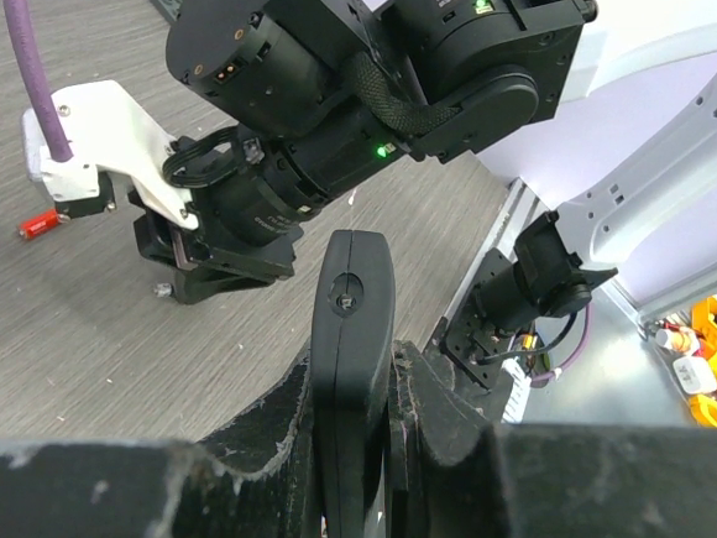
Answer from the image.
Is the spot at <585, 61> less than 5 inches out from the lens? no
Please report the distance between the lens and the spot at <351, 113>. (in inches) Tell me briefly. 9.8 inches or so.
Could you estimate how far the spot at <605, 156> is from the camera, in inches? Tell me briefly. That's 29.5 inches.
depth check: the spot at <627, 181> vs the spot at <231, 47>, which is farther
Tell me briefly. The spot at <627, 181> is further away.
What depth would a depth sensor at the camera report for the spot at <401, 129>, in inches? Tell me briefly. About 9.4 inches.
How far is the spot at <370, 95> from where the picture was taken, in inches? Tell me briefly. I'd say 9.1 inches.
